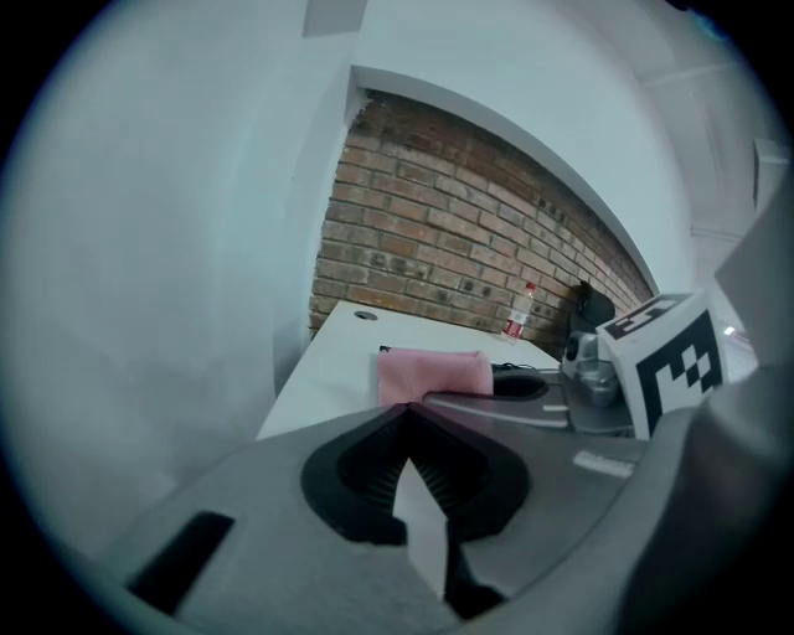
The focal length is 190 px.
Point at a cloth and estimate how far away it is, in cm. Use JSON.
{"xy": [432, 372], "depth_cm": 14.1}
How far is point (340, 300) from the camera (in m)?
0.582
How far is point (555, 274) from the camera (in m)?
0.677
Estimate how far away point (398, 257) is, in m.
0.568
